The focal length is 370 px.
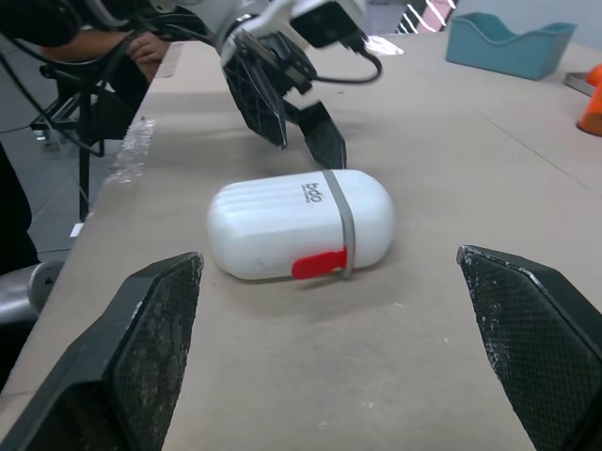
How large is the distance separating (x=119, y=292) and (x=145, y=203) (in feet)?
0.709

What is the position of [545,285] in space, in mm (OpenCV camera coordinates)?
(47, 11, 70)

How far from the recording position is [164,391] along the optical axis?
7.2 centimetres

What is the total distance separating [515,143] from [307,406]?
1.073 feet

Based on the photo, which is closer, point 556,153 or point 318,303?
point 318,303

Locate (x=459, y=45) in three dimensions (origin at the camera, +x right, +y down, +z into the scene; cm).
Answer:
(24.5, -27.7, 55.7)

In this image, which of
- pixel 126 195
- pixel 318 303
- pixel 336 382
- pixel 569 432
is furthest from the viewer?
pixel 126 195

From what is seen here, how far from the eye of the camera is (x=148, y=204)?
0.882 ft

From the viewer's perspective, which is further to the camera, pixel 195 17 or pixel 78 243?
pixel 195 17

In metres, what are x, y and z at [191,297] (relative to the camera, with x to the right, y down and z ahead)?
(-0.027, 0.018, 0.091)

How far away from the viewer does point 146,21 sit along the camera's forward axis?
1.037ft

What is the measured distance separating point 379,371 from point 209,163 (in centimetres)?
22.7

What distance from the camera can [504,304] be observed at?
8.0 cm

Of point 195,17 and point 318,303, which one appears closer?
point 318,303

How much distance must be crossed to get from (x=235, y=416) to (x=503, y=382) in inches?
4.10

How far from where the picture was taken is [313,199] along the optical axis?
0.201 m

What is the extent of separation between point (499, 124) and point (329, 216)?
29.5cm

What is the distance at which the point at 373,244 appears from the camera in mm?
201

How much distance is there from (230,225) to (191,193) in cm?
10.1

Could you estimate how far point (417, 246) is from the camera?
228 millimetres

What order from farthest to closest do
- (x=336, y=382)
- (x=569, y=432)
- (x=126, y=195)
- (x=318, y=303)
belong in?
(x=126, y=195)
(x=318, y=303)
(x=336, y=382)
(x=569, y=432)

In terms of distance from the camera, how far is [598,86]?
36.6 cm

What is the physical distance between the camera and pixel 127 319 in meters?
0.064
